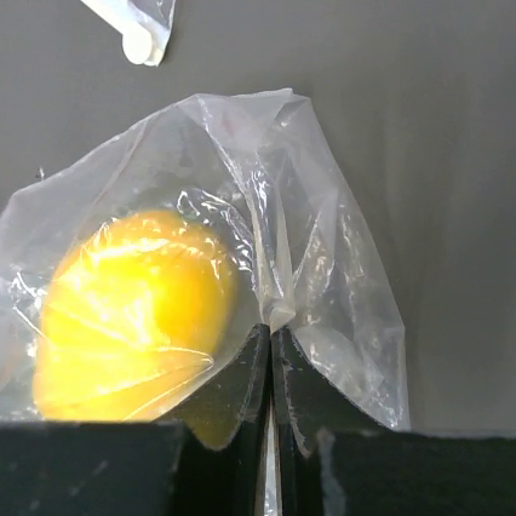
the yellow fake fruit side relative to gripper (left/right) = Left
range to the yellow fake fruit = 6in
